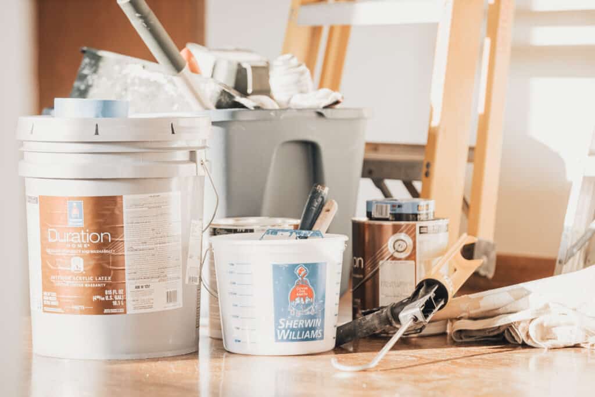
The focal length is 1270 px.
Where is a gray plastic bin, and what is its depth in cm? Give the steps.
Pixel: (287, 163)
Edges: (208, 155), (361, 170)
Size in the image = √((361 − 208)² + (170 − 155)²) = 154 px
Actual size ≈ 27.9 cm
Depth = focal length × actual size / size in the image = 1270 × 27.9 / 154 = 230.1 cm
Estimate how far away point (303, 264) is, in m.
1.96
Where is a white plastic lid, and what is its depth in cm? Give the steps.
Pixel: (113, 129)
Edges: (17, 129), (209, 127)
Size in the image = √((209 − 17)² + (129 − 127)²) = 192 px
Actual size ≈ 29.5 cm
Depth = focal length × actual size / size in the image = 1270 × 29.5 / 192 = 195.1 cm
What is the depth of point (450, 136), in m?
2.48
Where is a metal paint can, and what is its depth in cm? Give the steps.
Pixel: (233, 229)
Edges: (208, 336), (256, 217)
Size in the image = √((256 − 208)² + (336 − 217)²) = 128 px
Actual size ≈ 21.6 cm
Depth = focal length × actual size / size in the image = 1270 × 21.6 / 128 = 214.3 cm
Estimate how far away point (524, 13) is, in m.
2.84
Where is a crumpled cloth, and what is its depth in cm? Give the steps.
Pixel: (298, 86)
Edges: (271, 69), (332, 106)
Size in the image = √((332 − 271)² + (106 − 69)²) = 71 px
Actual size ≈ 13.5 cm
Depth = focal length × actual size / size in the image = 1270 × 13.5 / 71 = 241.5 cm
